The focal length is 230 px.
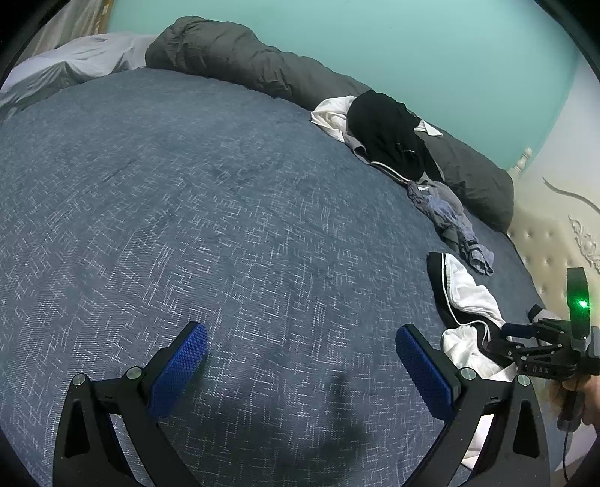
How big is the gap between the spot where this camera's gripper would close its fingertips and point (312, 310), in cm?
6.8

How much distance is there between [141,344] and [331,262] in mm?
195

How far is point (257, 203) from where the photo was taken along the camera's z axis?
25.7 cm

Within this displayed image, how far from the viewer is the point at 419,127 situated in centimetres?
78.1

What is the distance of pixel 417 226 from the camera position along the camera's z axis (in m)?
0.427

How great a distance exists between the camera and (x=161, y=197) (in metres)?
0.198

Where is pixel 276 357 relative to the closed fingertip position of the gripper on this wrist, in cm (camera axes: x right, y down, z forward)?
(-1.8, 4.2, 2.5)

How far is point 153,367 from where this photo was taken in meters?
0.060

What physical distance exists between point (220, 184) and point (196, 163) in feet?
0.180

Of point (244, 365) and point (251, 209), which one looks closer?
point (244, 365)

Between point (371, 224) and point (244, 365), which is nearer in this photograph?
point (244, 365)

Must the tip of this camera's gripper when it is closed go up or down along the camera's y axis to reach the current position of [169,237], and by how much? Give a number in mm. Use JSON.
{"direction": "up", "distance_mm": 48}

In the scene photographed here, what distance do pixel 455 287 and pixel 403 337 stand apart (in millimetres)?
237

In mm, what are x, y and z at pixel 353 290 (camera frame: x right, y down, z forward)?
(54, 40, 233)

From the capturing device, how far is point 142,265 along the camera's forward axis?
14.8 cm

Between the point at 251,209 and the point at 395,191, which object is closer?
the point at 251,209

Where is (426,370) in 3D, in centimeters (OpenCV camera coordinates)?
(4.6, 4.3, 6.8)

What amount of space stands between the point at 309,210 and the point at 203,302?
183 millimetres

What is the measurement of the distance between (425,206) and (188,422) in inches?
23.59

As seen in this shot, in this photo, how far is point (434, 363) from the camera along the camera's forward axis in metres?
0.065

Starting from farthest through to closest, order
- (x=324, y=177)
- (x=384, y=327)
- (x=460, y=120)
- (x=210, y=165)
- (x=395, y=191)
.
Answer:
(x=460, y=120) → (x=395, y=191) → (x=324, y=177) → (x=210, y=165) → (x=384, y=327)

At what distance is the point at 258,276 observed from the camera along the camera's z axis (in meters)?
0.193

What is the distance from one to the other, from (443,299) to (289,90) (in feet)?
2.543

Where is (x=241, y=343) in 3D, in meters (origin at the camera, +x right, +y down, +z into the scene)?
(-0.043, 0.064, 0.150)

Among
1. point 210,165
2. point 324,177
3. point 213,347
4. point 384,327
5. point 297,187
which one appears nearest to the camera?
point 213,347

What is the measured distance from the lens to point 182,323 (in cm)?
14.0

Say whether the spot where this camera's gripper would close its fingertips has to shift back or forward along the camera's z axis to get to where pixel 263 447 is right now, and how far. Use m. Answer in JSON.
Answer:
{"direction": "back", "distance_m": 0.023}
